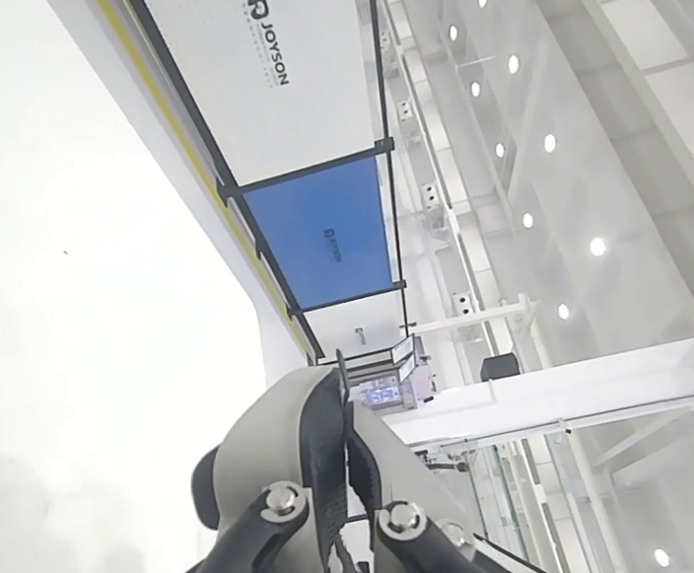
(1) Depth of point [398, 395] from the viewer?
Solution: ~4.26 m
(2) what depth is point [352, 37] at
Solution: ~2.25 m
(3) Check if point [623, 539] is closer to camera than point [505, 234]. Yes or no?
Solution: Yes
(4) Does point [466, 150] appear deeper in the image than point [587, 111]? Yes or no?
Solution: Yes
